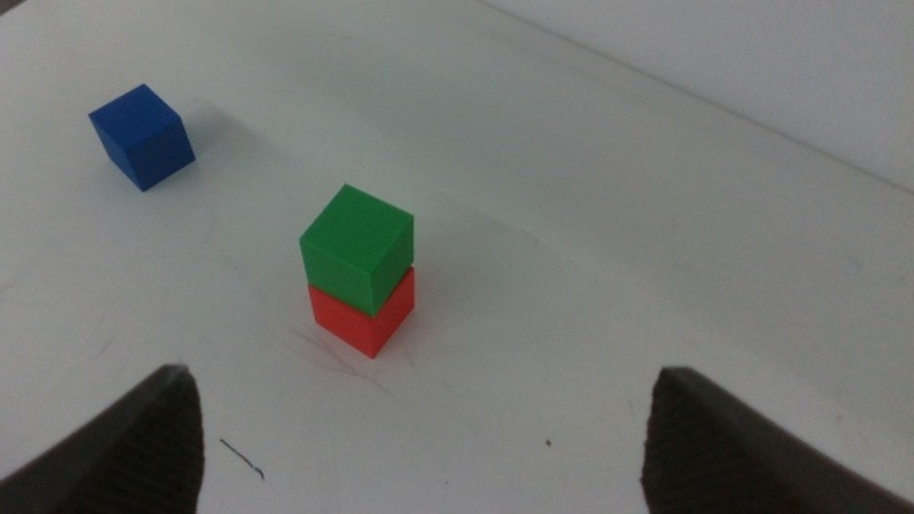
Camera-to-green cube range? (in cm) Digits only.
43.2
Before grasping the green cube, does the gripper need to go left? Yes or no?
Yes.
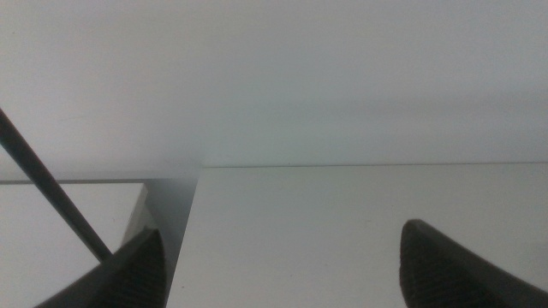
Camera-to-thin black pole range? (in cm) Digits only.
34.0
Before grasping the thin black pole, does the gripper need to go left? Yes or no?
Yes.
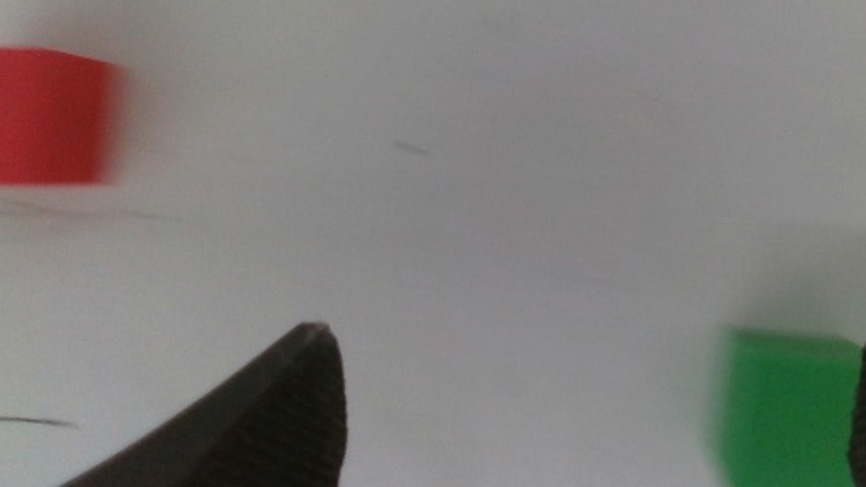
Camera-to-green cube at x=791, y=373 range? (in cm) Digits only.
29.0
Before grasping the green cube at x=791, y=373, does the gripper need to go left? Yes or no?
No.
